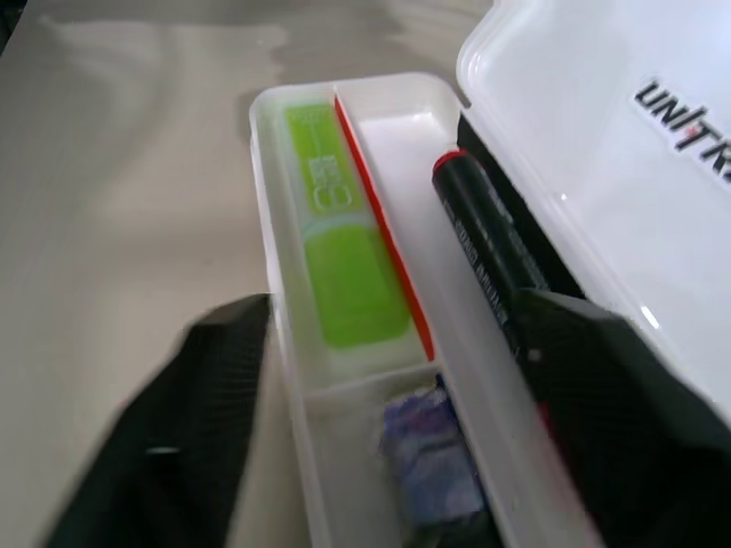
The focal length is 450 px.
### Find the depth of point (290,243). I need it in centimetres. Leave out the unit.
15.9

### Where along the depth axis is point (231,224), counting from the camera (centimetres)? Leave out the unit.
17.6

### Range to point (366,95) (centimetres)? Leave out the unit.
20.7

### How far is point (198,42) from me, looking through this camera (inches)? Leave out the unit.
10.6

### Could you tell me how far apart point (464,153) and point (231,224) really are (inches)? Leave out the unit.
3.7

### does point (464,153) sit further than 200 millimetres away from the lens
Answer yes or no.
no

